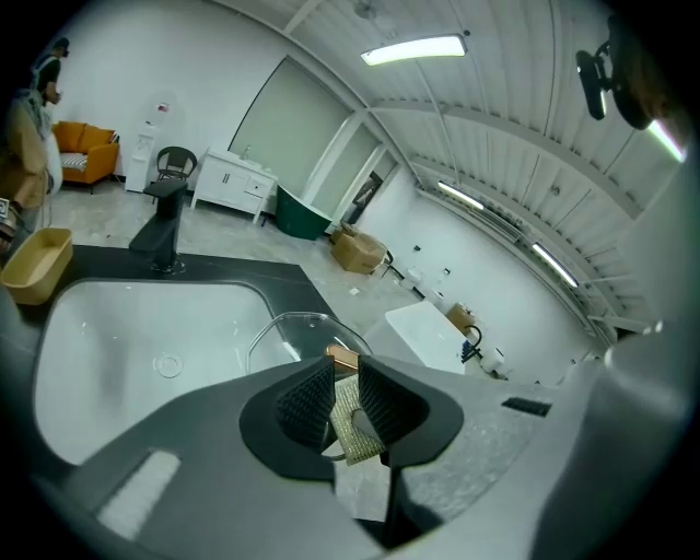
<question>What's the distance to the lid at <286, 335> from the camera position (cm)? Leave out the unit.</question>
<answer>33</answer>
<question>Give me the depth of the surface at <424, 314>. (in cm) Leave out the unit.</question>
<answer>176</answer>
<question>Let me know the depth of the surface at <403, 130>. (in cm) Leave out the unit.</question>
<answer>270</answer>
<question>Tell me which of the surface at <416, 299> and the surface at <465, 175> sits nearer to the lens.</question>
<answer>surface at <465, 175></answer>
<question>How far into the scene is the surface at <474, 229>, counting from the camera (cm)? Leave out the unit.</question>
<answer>380</answer>
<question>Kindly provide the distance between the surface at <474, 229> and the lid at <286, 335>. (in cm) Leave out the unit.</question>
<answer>520</answer>
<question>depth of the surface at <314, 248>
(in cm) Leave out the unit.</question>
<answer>297</answer>
